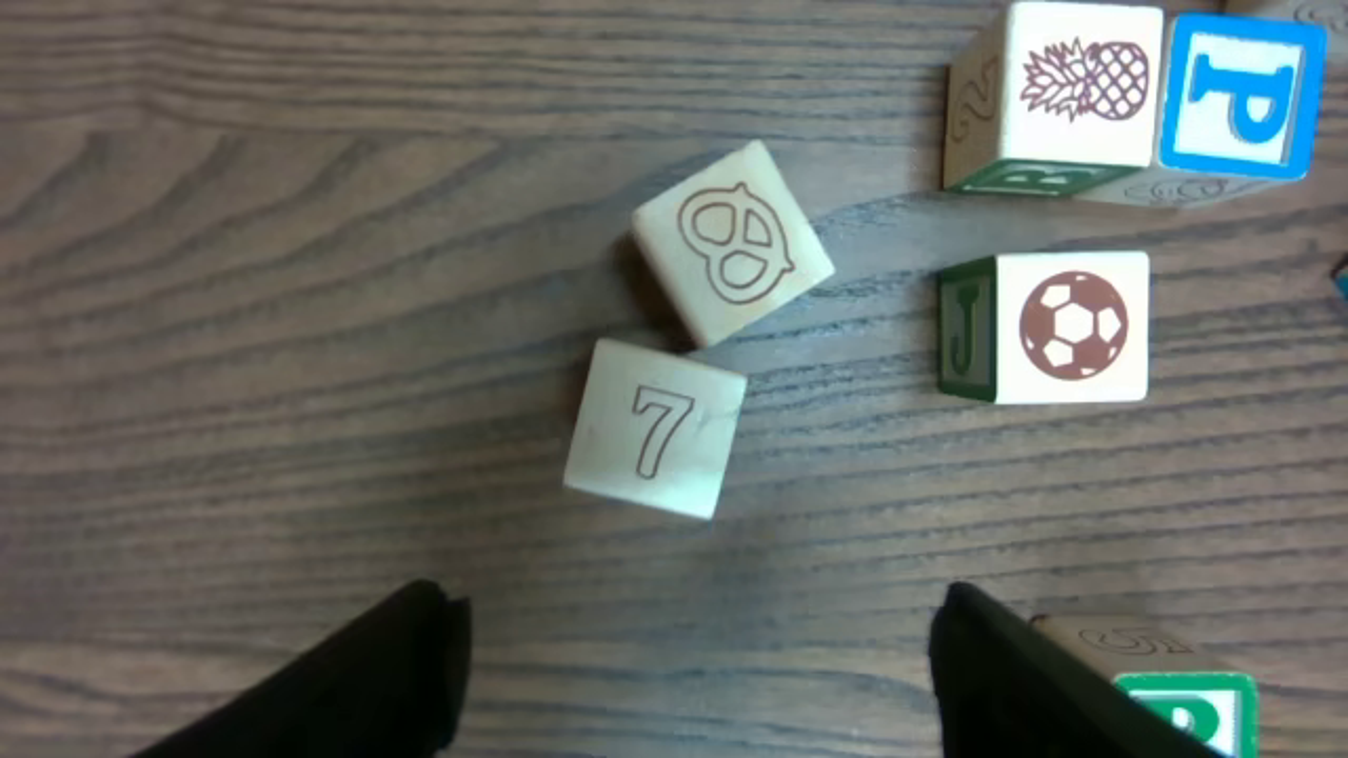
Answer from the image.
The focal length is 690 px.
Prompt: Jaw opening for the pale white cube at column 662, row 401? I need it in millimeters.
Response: ~29 mm

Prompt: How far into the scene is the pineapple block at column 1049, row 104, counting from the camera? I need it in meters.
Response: ~0.130 m

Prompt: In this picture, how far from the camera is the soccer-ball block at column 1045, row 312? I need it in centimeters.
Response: ~13.2 cm

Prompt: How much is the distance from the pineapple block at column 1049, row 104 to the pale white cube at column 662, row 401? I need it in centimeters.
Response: ~9.3 cm

